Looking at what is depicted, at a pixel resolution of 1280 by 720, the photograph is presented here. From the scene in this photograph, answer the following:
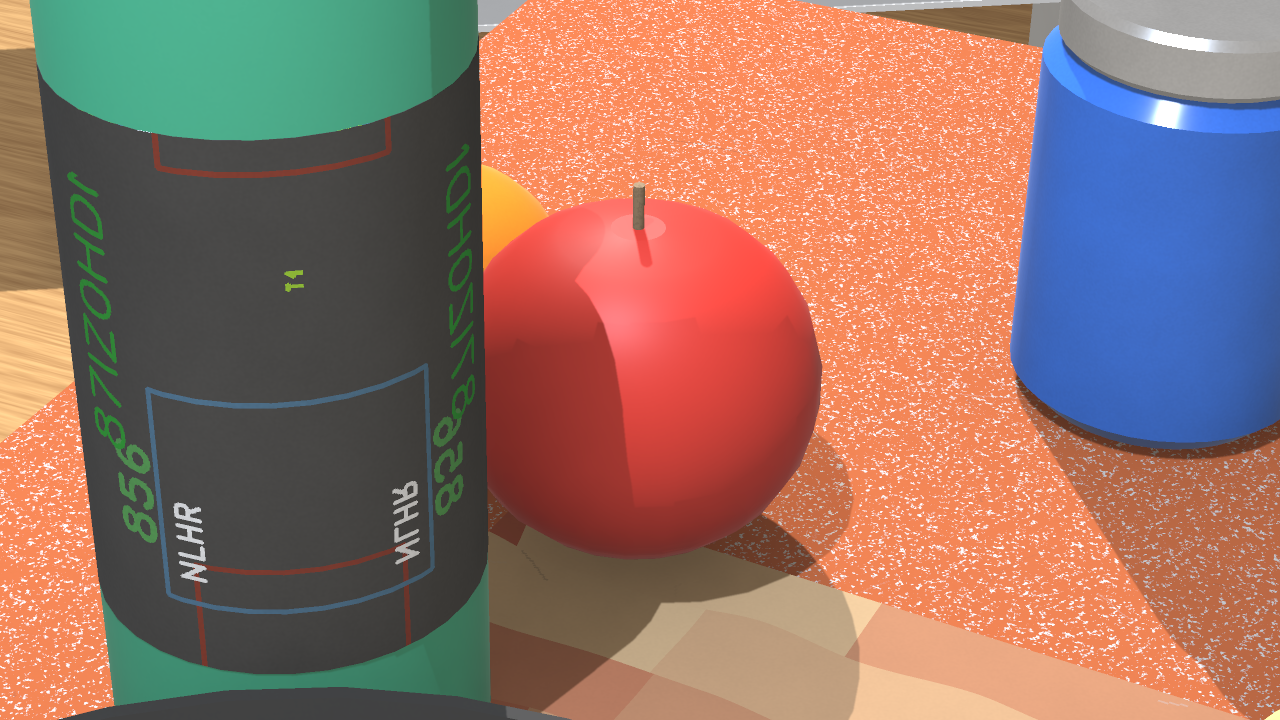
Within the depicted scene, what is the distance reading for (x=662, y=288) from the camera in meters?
0.525

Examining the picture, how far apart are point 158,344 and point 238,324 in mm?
16

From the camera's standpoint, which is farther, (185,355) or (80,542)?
(80,542)

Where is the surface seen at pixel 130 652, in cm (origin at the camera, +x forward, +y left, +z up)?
(48.1, 9.7, -5.6)

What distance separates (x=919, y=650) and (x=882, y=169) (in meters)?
0.224

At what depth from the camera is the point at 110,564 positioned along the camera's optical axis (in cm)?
47.3

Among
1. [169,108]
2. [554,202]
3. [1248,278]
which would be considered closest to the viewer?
[169,108]

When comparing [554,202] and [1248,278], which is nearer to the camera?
[1248,278]

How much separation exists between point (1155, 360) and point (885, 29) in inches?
9.80

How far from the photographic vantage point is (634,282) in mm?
525

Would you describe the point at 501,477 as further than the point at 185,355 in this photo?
Yes

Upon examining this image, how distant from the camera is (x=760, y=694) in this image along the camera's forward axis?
526 millimetres

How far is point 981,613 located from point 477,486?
133mm

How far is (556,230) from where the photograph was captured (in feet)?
1.782

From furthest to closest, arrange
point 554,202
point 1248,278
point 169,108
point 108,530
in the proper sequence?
point 554,202
point 1248,278
point 108,530
point 169,108

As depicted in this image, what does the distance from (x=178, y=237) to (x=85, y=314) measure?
0.111 ft

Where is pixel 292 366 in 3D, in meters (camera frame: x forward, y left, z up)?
(0.432, 0.059, -0.001)

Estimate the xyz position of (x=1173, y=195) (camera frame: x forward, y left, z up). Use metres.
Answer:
(0.568, -0.120, 0.037)

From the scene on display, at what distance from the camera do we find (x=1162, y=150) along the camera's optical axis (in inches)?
22.17

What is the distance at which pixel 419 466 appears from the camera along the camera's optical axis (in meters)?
0.456

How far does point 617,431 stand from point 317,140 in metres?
0.129

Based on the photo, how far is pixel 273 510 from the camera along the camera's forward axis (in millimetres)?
447

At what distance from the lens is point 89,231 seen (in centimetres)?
43.0
